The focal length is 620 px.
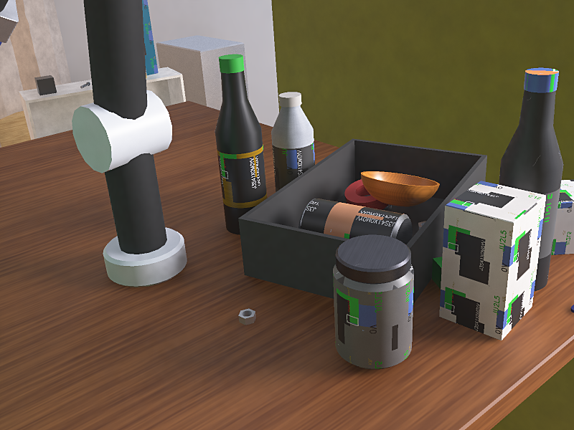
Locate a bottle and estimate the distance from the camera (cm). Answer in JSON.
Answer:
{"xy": [291, 140], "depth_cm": 83.2}

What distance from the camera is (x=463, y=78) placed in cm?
120.8

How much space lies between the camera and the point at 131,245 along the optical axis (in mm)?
722

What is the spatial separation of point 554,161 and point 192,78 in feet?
6.377

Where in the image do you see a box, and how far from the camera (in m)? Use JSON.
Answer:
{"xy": [490, 257], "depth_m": 0.568}

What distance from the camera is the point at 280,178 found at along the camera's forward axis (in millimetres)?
863

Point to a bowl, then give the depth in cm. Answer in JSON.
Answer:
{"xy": [398, 190], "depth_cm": 76.7}

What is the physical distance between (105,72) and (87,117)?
5.6 cm

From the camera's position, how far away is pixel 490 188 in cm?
60.7

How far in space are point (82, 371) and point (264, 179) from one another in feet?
1.127

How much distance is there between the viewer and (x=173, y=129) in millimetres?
1292

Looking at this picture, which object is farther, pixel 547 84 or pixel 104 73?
pixel 104 73

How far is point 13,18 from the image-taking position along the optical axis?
89.3 centimetres

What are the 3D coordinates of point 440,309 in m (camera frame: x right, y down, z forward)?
(0.157, 0.097, 0.630)

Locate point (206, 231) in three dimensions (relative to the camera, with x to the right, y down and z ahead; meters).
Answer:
(-0.110, 0.022, 0.849)

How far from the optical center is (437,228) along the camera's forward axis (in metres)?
0.688

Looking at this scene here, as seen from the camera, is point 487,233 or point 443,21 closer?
point 487,233

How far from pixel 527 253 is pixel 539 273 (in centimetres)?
8.5

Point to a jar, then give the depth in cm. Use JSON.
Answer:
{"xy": [373, 301], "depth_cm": 52.9}

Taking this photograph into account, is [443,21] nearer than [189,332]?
No

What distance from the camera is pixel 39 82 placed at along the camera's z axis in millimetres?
1938
